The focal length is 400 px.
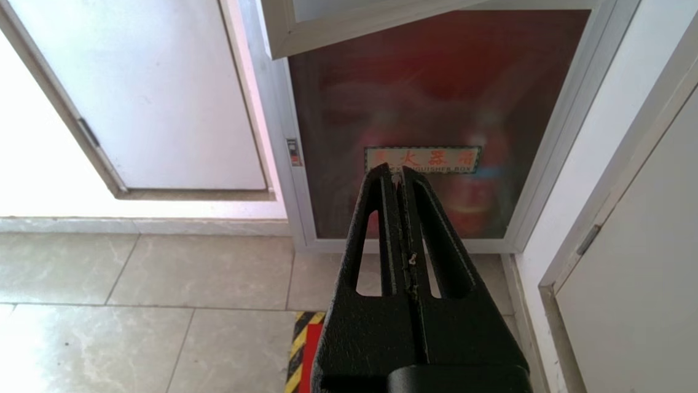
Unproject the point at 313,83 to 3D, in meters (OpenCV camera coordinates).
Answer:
(-0.073, -0.234, 0.832)

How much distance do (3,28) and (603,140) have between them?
138.8cm

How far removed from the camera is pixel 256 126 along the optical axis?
1192mm

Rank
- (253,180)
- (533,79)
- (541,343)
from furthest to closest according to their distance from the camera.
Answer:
(253,180) → (541,343) → (533,79)

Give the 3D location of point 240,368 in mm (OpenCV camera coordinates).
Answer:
(-313, 497, 1181)

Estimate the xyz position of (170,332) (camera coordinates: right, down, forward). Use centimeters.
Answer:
(-55.1, 42.0, 126.4)

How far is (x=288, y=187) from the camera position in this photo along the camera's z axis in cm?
105.6

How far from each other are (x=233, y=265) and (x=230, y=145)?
16.98 inches

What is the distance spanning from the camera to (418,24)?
28.82 inches

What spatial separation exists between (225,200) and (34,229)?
78.1cm

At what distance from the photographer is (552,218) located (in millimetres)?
1008

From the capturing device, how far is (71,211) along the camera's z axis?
1.468 m

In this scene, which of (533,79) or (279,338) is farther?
(279,338)

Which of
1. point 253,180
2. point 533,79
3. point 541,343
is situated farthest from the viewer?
point 253,180

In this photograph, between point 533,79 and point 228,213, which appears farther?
point 228,213

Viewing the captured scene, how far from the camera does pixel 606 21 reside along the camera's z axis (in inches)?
27.38

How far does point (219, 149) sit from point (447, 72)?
0.765m

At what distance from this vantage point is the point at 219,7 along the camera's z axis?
94.2cm

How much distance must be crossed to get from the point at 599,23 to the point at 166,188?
4.325ft

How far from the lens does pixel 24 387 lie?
3.869ft

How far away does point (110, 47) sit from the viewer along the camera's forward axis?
3.376 ft

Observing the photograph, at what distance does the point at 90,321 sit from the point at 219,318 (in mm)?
414
